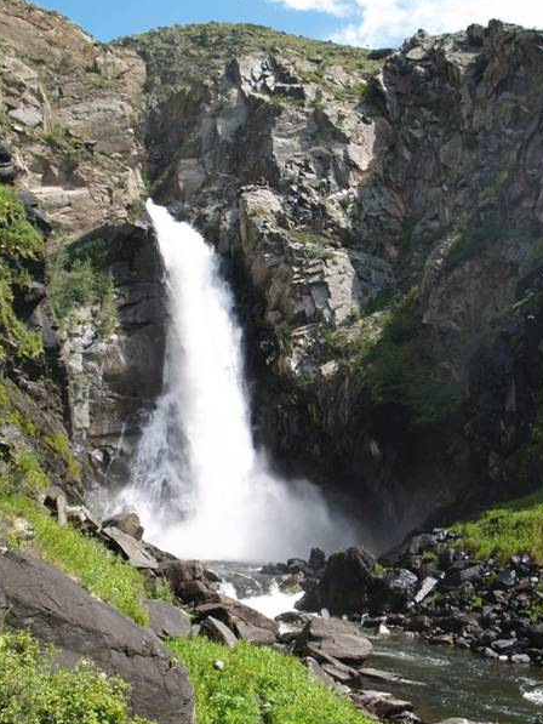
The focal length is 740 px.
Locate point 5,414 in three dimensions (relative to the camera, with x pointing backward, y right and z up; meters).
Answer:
(-19.83, -7.18, -1.41)

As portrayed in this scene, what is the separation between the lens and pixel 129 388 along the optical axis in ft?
137

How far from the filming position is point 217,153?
56135 mm

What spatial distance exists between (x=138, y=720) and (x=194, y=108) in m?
60.0

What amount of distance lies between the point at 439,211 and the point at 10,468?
40.6m

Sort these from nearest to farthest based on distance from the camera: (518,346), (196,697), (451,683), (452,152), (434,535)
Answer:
(196,697)
(451,683)
(434,535)
(518,346)
(452,152)

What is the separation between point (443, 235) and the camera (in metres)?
44.9

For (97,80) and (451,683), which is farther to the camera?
(97,80)

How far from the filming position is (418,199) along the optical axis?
1950 inches

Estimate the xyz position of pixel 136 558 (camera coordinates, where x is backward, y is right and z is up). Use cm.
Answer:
(-1410, -261, -379)

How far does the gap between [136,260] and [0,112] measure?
35.5 ft

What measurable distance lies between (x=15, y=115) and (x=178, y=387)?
22.0 metres

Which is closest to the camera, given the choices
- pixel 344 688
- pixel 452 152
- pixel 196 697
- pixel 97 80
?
pixel 196 697

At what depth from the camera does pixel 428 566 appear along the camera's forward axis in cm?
2560

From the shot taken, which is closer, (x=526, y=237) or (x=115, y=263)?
(x=526, y=237)

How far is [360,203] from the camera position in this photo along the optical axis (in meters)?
49.6

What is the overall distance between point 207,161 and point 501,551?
40154 millimetres

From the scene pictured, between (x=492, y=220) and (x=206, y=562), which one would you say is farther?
(x=492, y=220)

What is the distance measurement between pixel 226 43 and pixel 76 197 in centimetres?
3775

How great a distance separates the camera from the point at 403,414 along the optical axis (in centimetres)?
3833

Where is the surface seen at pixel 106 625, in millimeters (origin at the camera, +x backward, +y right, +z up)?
(-5701, -1300, -2066)

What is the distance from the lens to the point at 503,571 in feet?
75.3

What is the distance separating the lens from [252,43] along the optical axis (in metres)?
76.4
